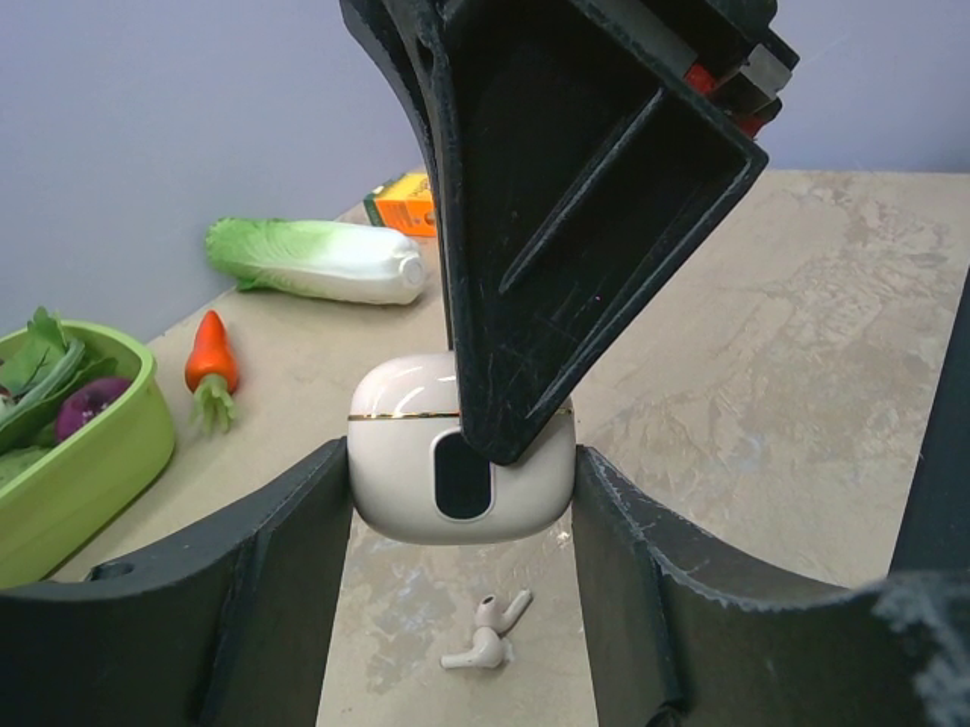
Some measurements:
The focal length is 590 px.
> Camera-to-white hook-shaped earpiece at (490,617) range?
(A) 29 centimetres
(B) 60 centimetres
(A)
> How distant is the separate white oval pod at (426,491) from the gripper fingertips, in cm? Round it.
2 centimetres
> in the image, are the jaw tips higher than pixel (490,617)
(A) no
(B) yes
(B)
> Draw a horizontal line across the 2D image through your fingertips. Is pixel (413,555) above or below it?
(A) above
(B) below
(B)
